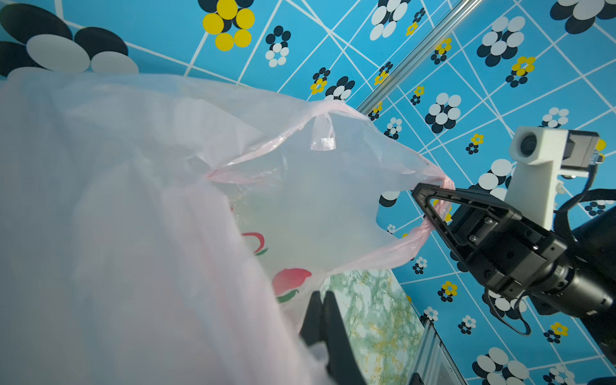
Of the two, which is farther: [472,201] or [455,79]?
[455,79]

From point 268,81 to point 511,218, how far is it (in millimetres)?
504

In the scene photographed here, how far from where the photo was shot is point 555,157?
0.594ft

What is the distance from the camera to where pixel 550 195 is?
0.186m

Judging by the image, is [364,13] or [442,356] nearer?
[364,13]

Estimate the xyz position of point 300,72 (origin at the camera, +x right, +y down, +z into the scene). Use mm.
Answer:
(-52, -250, 542)

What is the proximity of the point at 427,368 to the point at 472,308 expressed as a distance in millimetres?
223

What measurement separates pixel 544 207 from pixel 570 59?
59.6cm

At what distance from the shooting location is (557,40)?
52.7 cm

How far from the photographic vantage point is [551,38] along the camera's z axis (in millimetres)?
533

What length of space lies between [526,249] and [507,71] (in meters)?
0.626

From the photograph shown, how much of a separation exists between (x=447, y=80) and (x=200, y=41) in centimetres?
67.8

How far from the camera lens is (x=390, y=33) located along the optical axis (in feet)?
1.915

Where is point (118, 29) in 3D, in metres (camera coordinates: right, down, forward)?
(-0.289, -0.196, 0.306)

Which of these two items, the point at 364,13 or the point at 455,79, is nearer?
the point at 364,13

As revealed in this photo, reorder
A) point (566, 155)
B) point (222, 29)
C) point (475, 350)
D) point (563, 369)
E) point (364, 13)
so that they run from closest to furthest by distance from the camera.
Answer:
1. point (566, 155)
2. point (222, 29)
3. point (364, 13)
4. point (563, 369)
5. point (475, 350)

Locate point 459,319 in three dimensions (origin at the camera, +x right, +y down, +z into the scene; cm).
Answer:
(45.3, 43.5, 71.3)

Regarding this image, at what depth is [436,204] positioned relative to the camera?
0.738 feet

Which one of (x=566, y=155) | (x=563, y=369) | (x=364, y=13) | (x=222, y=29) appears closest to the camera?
(x=566, y=155)

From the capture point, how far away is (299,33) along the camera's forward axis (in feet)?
1.496

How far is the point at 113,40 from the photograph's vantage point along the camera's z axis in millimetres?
312

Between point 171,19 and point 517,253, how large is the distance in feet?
1.661

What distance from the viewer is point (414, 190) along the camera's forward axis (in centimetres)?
22.5
